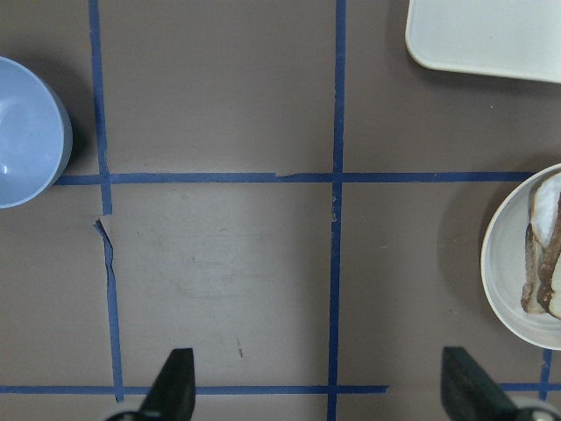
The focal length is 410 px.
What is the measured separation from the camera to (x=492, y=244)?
1.395 feet

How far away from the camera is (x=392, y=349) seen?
45.2 centimetres

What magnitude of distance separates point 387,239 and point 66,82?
1.196 feet

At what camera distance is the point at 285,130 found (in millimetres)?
414

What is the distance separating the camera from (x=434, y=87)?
0.408 m

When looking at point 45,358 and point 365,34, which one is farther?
point 45,358

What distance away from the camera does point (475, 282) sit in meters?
0.441

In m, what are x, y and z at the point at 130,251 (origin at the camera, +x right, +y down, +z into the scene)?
(-0.162, 0.042, 0.432)

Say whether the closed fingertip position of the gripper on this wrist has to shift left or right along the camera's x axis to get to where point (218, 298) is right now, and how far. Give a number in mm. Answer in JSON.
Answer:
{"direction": "left", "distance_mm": 82}

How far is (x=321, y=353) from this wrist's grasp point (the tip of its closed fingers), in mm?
310

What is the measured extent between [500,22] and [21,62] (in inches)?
18.63

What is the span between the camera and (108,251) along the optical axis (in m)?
0.432

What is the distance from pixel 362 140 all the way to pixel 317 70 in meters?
0.083

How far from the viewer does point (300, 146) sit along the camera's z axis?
416 mm

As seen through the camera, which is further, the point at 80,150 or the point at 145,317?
the point at 145,317

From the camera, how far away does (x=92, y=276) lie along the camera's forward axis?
436 mm

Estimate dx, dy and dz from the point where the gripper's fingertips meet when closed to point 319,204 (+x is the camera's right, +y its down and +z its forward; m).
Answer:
(0.026, -0.065, 0.266)

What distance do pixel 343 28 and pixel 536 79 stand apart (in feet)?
0.646

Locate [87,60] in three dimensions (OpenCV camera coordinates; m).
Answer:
(-0.193, -0.150, 0.401)

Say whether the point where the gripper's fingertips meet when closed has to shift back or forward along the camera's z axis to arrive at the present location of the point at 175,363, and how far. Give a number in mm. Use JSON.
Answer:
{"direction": "back", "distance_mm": 27}

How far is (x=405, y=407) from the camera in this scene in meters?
0.464

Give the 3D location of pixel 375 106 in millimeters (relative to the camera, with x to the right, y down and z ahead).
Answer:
(94, -107, 411)

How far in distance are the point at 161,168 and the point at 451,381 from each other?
0.351m

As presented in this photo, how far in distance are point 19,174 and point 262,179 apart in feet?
0.804

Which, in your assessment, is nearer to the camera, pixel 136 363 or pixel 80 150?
pixel 80 150
